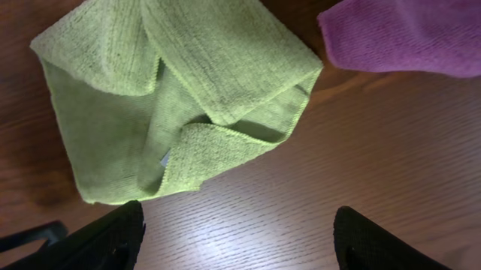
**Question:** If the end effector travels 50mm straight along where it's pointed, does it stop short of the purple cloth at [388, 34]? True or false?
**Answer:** true

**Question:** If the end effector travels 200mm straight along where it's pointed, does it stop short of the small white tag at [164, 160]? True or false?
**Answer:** false

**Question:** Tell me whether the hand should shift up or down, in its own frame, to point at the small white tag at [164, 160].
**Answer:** To aim directly at the small white tag at [164, 160], the end effector must shift, in its own frame, down.

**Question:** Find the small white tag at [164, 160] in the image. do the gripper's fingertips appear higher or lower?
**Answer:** The gripper's fingertips are lower in the image.

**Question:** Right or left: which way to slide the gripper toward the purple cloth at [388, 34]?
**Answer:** Hmm, right.

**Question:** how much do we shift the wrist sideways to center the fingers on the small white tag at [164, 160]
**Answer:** 0.067m left to line up with the small white tag at [164, 160].

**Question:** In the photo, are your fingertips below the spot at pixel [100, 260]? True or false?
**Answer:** False.

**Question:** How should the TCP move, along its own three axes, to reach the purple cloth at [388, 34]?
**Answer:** The hand-frame displacement from the fingertips to the purple cloth at [388, 34] is 0.098m right, 0.065m up and 0.101m forward.

